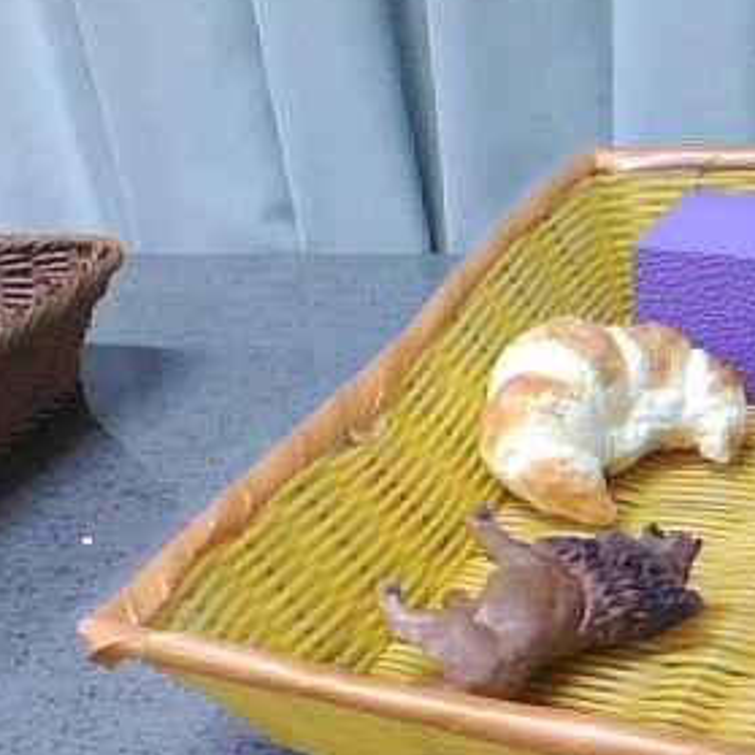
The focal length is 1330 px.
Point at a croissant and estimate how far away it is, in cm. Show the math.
Pixel: (585, 396)
Edge pixels: (486, 411), (742, 434)
Size in the image = sqrt((742 - 486)^2 + (434 - 411)^2) = 257 px
True size: about 9.4 cm
Distance = focal length * true size / size in the image = 1330 * 9.4 / 257 = 48.6 cm
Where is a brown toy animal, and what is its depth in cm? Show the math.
Pixel: (561, 599)
Edge pixels: (404, 640), (657, 531)
Size in the image = sqrt((657 - 404)^2 + (640 - 531)^2) = 275 px
True size: about 8.5 cm
Distance = focal length * true size / size in the image = 1330 * 8.5 / 275 = 41.1 cm
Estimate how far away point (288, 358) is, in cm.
66.1
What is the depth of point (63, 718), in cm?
42.5
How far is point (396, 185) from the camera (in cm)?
75.9
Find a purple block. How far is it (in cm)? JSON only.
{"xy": [731, 263], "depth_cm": 49.6}
